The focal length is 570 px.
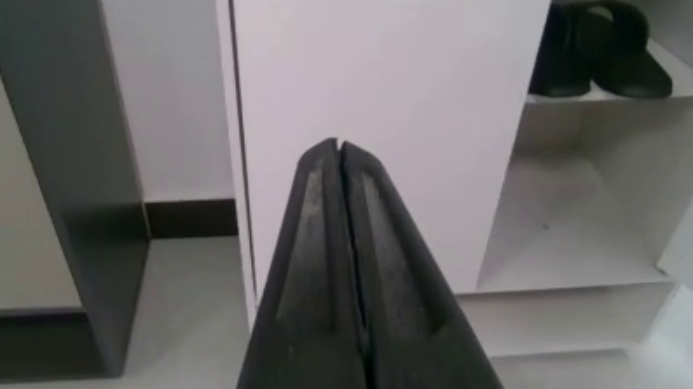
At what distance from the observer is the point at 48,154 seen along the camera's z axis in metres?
0.478

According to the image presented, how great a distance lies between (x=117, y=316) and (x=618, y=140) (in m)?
0.640

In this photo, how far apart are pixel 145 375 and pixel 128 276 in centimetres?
12.9

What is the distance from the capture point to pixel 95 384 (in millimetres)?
652

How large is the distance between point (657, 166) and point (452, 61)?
33.6cm

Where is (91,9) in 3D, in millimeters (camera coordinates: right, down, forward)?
(-280, -203, 599)

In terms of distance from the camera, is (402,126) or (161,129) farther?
(161,129)

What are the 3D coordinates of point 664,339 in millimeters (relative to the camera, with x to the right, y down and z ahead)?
(394, 181, 751)

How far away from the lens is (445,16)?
42.7cm

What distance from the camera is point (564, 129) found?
795mm

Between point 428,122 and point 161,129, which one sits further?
point 161,129

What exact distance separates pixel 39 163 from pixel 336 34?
27.5 centimetres

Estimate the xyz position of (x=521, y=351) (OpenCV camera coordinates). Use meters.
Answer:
(0.205, 0.186, 0.701)

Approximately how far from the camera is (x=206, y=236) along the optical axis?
2.806ft

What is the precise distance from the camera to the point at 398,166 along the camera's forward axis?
0.509 metres

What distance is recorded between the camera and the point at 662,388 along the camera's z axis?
0.703 meters

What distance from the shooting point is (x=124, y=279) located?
2.287 ft

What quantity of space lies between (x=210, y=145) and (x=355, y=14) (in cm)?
40.3

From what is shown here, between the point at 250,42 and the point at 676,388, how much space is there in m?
0.634

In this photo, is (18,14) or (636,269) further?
(636,269)

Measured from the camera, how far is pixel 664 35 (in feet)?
2.091
